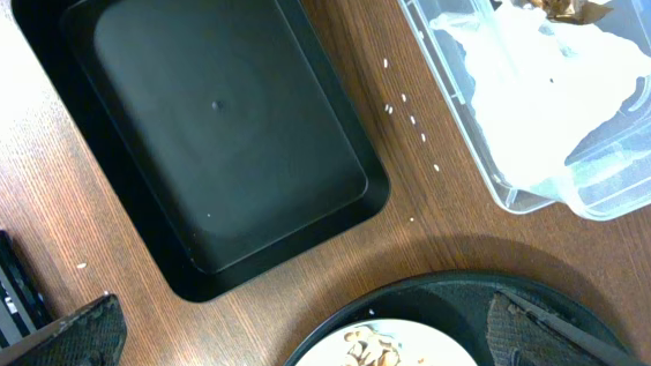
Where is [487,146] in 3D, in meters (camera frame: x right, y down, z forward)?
(0.138, -0.032, 0.325)

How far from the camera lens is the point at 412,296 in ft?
1.098

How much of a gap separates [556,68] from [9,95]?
1.460 ft

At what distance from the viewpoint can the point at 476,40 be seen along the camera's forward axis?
302 millimetres

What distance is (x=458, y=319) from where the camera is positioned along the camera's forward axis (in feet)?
1.116

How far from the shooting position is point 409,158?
326 mm

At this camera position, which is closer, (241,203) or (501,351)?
(501,351)

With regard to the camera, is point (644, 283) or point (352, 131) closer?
point (352, 131)

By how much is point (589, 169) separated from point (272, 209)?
27.6 centimetres

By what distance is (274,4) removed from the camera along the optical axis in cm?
30.5

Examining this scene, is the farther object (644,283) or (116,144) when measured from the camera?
(644,283)

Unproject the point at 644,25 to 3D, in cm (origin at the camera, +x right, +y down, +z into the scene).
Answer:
(27.1, -13.4, 32.8)

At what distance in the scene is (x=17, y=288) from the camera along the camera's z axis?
0.298 meters

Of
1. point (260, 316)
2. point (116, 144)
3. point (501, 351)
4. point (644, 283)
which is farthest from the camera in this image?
point (644, 283)

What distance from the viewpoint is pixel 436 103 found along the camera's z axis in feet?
1.063

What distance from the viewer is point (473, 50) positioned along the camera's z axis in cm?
30.5

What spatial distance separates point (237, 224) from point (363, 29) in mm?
196

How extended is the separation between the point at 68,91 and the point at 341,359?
0.312 meters

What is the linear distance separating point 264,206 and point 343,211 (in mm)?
67

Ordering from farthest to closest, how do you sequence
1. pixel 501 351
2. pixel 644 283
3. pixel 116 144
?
pixel 644 283 > pixel 116 144 > pixel 501 351

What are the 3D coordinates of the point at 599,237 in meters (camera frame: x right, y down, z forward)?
(0.247, 0.049, 0.346)

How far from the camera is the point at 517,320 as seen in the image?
0.277 ft

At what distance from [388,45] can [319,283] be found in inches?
8.36
